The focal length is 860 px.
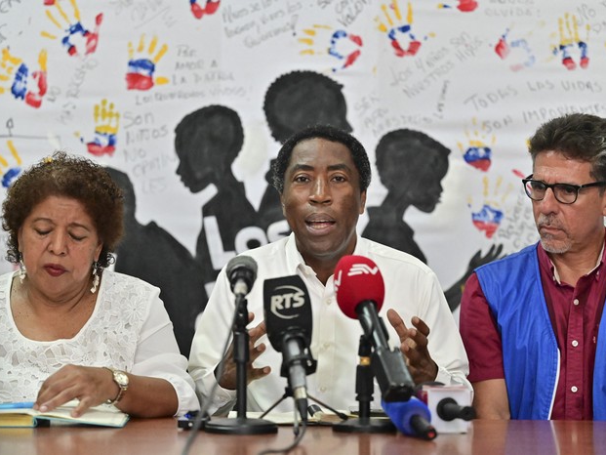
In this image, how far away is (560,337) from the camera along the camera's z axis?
3341mm

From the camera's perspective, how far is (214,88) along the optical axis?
13.2 ft

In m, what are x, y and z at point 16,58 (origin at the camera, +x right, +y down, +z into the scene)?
(-1.34, -0.79, 4.03)

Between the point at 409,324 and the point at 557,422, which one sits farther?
the point at 409,324

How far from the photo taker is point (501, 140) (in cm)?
399

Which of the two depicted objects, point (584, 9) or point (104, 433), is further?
point (584, 9)

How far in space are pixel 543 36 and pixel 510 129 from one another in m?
0.46

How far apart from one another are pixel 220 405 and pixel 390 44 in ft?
6.10

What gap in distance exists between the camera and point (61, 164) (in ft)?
10.5

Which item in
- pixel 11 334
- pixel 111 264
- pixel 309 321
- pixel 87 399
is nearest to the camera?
pixel 309 321

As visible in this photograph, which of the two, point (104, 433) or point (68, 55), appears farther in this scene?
point (68, 55)

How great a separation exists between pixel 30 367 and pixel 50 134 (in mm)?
1438

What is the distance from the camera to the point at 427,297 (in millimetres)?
3348

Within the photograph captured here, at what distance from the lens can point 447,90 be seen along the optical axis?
157 inches

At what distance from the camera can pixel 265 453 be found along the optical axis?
1773 mm

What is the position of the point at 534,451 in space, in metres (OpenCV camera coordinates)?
(0.54, 0.53, 2.02)

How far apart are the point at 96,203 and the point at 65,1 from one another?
1372mm

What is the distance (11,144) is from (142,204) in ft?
2.20

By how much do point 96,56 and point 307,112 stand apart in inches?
40.1

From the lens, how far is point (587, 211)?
133 inches

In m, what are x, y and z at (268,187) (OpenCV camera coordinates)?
(-0.16, -0.18, 4.00)

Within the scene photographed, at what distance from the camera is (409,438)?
2.13 meters

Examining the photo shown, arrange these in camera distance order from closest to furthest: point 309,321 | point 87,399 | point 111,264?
point 309,321, point 87,399, point 111,264
